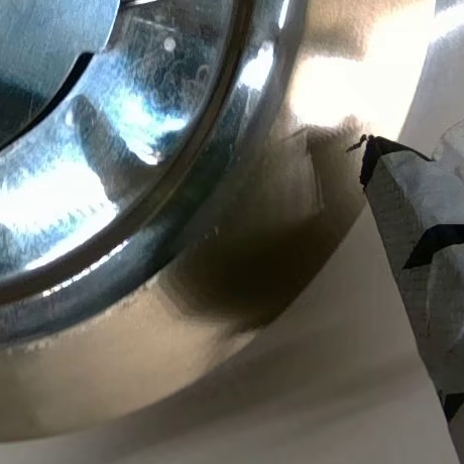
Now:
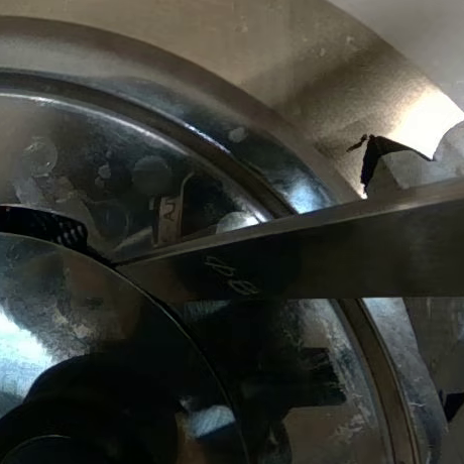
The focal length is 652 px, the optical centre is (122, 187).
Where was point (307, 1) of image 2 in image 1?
out of view
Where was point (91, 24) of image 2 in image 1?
out of view
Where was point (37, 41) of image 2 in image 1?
out of view
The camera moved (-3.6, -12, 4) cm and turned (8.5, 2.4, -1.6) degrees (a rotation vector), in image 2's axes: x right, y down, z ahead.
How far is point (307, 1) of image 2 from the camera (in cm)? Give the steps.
In image 1: out of view, so can't triangulate
Estimated depth ≈ 15.4 cm
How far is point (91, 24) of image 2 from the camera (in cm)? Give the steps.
In image 1: out of view, so can't triangulate
Estimated depth ≈ 16.2 cm
